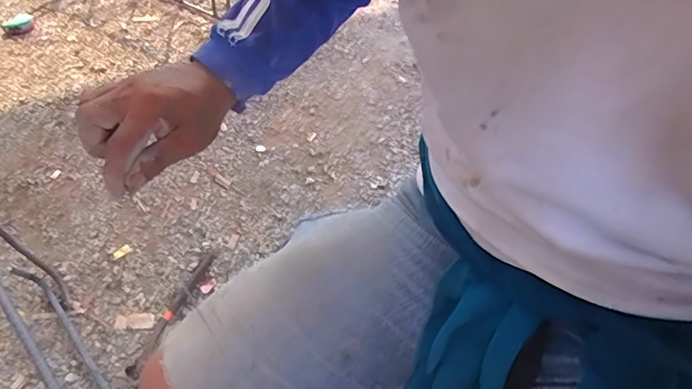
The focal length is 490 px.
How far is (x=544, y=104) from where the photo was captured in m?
0.251

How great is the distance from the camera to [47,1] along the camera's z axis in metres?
1.315

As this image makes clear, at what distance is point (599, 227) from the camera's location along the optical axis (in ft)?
0.965

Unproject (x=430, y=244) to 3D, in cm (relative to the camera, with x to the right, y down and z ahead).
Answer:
(7.2, 4.3, 46.3)

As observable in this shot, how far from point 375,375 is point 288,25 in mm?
309

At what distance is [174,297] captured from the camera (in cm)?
74.6

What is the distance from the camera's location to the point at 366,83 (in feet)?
3.615

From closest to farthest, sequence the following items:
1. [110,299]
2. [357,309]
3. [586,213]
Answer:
[586,213] → [357,309] → [110,299]

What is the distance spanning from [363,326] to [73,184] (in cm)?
70.9

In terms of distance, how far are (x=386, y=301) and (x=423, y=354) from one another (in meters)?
0.050

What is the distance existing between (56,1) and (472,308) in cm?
148.0

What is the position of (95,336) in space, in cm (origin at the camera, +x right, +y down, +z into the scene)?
(-37.5, 21.3, 70.3)

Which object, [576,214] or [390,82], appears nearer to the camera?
[576,214]

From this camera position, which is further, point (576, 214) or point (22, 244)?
point (22, 244)

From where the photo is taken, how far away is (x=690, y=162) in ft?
0.760

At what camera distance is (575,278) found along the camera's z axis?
33.5 cm

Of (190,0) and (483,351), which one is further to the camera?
(190,0)

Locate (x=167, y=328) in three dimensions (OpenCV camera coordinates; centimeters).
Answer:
(-26.3, 19.7, 70.5)

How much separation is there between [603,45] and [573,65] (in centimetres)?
1.6

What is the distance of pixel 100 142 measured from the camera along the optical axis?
1.173 ft

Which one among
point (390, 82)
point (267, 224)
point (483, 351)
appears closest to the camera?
point (483, 351)

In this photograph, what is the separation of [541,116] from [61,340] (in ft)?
2.397

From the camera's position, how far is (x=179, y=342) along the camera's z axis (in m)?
0.463
